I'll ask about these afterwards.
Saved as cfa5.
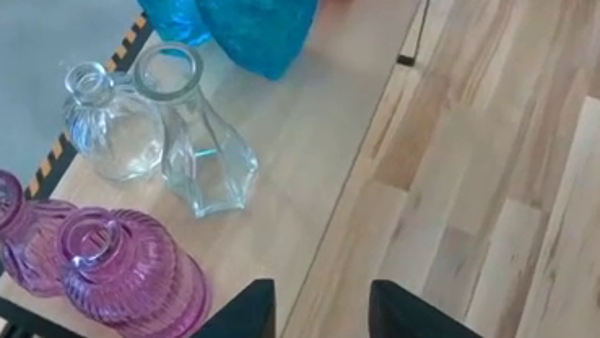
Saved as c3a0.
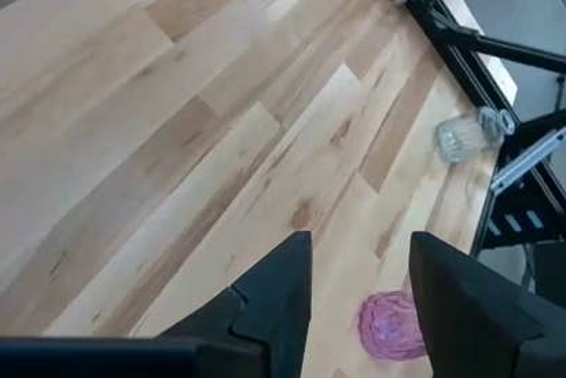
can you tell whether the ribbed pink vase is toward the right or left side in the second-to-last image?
Left.
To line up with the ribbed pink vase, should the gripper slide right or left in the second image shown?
Right.
